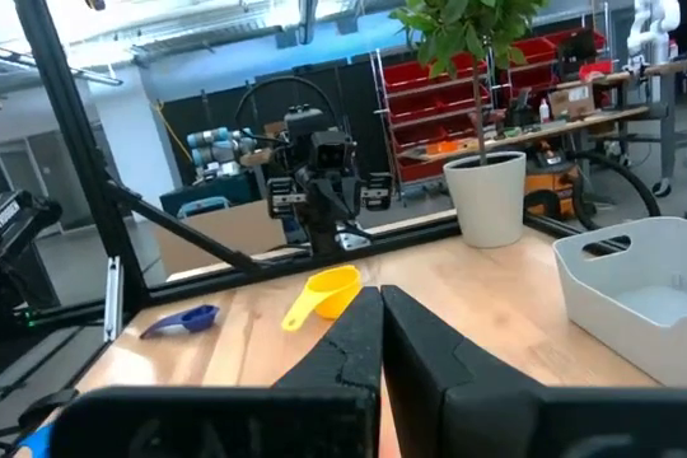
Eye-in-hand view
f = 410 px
Would the gripper still be short of the yellow cup after advancing 74 centimetres in the direction it points? (yes/no)
no
Check whether the yellow cup lies right of the TCP. (yes/no)
no
